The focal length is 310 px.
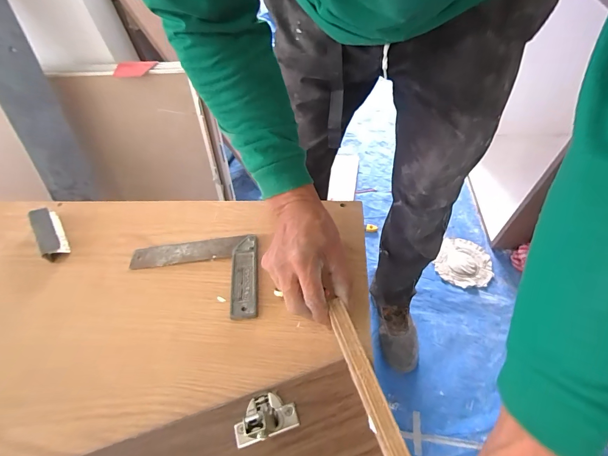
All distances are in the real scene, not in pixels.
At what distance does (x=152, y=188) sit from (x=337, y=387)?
0.983m

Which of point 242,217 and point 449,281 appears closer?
point 242,217

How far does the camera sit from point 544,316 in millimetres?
214

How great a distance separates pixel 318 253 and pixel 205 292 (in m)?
0.177

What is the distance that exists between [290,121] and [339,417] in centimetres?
33.3

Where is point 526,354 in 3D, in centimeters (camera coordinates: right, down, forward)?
(15.4, 8.8, 21.7)

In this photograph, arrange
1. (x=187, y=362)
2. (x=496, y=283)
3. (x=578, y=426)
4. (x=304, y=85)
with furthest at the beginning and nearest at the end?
(x=496, y=283), (x=304, y=85), (x=187, y=362), (x=578, y=426)

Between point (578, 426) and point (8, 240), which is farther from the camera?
point (8, 240)

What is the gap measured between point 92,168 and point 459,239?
4.136 ft

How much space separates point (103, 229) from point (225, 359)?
0.964 ft

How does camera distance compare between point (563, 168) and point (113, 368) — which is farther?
point (113, 368)

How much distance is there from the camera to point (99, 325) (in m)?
0.409

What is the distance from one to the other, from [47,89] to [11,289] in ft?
2.159

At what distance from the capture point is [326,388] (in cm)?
32.6

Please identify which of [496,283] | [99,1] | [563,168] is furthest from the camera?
[496,283]

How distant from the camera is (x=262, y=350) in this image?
0.371 m

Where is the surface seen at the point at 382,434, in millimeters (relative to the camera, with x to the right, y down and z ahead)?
(71, 189, 286)

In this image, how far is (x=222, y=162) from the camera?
102.9 cm

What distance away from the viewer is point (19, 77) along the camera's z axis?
81.2 cm

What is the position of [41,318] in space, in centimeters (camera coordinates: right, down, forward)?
(-34.6, 11.9, 41.5)

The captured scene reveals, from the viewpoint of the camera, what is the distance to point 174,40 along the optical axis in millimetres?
337

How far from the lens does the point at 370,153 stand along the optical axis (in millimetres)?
1473

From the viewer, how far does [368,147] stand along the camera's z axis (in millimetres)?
1503
